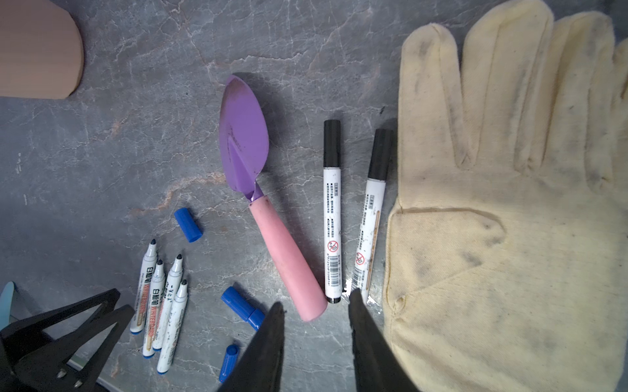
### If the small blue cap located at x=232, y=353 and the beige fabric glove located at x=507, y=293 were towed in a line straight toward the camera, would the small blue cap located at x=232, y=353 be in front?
no

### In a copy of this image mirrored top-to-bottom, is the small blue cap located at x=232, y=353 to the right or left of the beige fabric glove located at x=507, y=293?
left

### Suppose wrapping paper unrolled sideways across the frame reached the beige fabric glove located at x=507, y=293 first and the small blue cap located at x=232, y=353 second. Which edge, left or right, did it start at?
right

